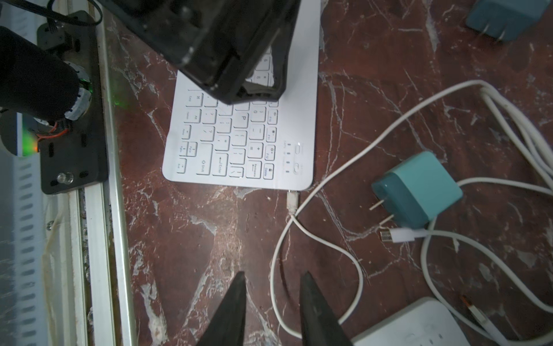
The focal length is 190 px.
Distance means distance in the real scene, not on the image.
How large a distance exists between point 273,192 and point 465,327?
0.590 feet

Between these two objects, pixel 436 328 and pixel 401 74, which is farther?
pixel 401 74

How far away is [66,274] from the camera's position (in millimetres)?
199

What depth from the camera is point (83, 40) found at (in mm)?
230

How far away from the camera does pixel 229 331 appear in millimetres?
62

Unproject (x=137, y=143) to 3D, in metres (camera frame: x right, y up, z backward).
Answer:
(-0.146, 0.027, -0.212)

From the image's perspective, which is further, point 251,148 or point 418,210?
point 251,148

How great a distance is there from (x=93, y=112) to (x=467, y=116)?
37.3cm

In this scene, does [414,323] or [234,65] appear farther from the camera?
[414,323]

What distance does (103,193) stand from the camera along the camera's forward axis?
0.21 m

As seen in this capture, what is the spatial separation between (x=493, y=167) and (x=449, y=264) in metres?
0.08

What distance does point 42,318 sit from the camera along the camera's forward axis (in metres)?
0.20

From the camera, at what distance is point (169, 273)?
18.8 centimetres

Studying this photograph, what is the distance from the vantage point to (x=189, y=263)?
0.19m

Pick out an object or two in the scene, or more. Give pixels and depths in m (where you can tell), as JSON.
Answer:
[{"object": "teal charger", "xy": [418, 192], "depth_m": 0.144}, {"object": "white cable plug", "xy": [292, 201]}]

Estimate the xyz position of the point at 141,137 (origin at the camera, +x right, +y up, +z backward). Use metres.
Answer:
(-0.143, 0.033, -0.212)

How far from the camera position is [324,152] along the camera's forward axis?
0.18 m

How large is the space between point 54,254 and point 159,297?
0.12 m
